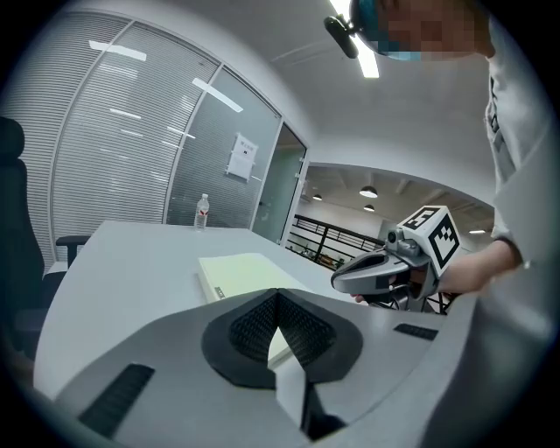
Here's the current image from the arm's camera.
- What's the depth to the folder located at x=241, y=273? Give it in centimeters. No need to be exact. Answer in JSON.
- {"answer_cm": 34}
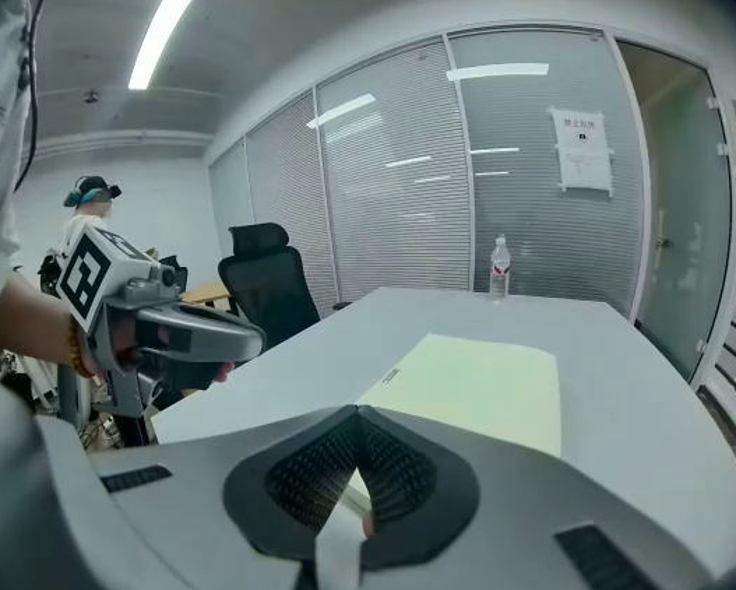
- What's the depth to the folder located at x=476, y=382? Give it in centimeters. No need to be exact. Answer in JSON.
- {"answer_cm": 27}
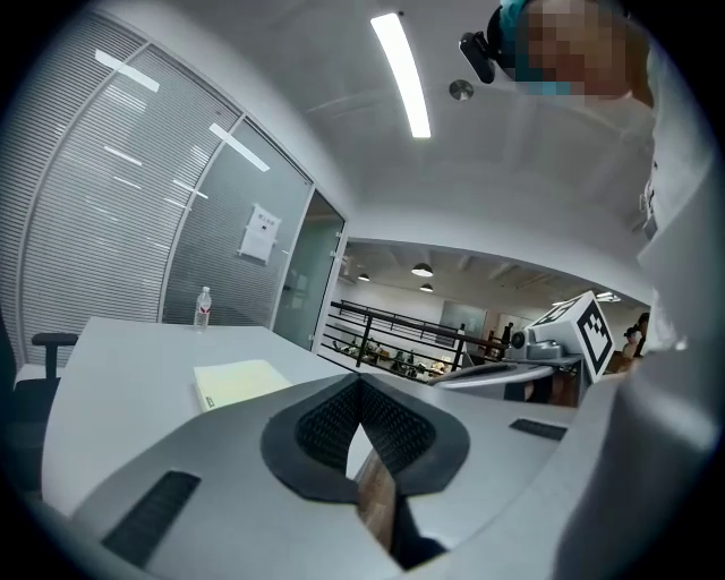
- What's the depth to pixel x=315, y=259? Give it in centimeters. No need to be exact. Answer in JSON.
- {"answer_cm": 240}
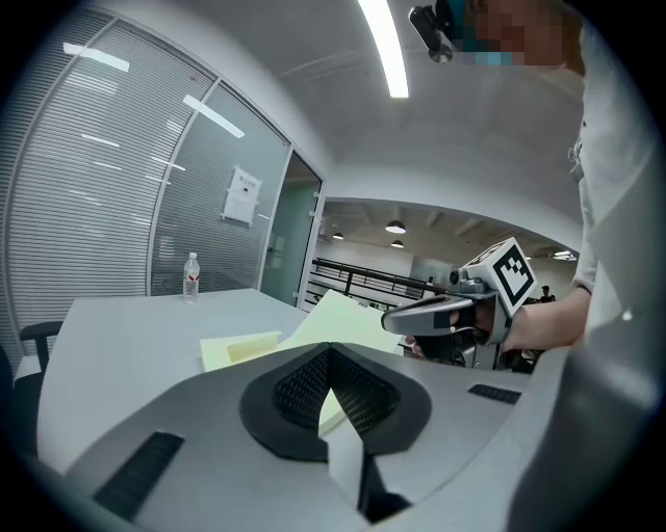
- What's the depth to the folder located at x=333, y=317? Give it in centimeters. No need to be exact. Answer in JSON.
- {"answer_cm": 54}
